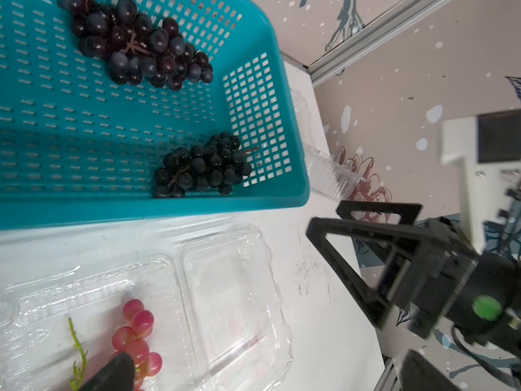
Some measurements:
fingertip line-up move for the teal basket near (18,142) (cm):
20.6 left / 3.2 up
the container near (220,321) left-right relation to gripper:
left
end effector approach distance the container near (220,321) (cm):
17.9
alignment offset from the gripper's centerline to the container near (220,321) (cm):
5.6 left / 18.0 down
